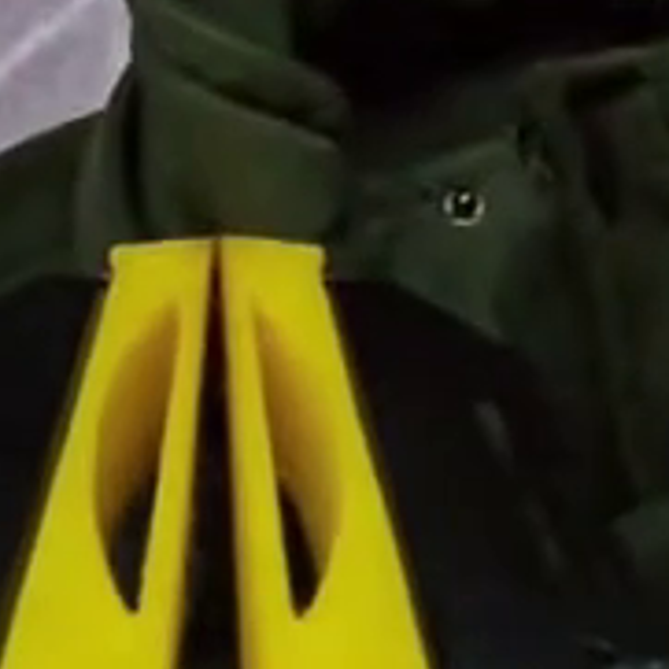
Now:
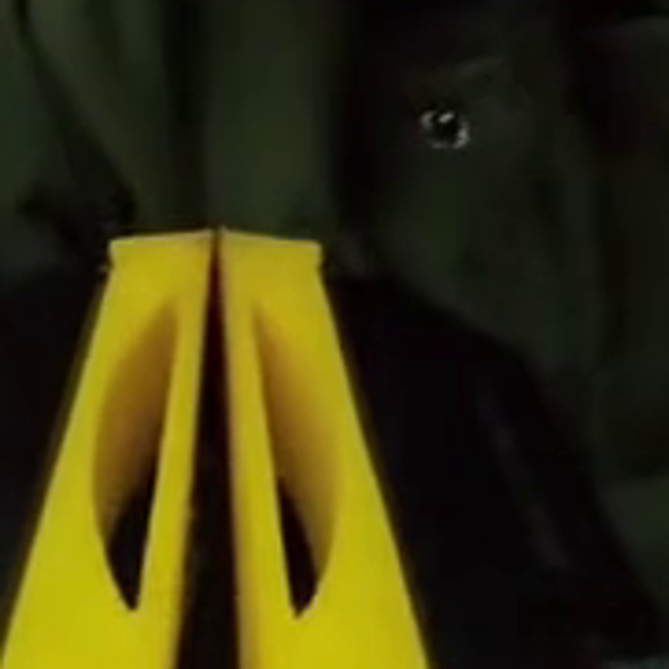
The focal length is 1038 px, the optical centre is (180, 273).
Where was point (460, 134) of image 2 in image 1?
[477, 212]
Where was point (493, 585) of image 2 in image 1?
on the gripper
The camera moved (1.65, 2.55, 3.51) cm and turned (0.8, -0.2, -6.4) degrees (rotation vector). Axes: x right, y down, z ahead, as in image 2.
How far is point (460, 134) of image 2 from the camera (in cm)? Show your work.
Same point in image 1: (477, 212)
Lens distortion: too large to triangulate
Depth ≈ 20.2 cm
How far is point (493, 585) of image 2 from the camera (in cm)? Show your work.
Same point in image 1: it moves with the camera, so can't triangulate
Depth ≈ 8.0 cm
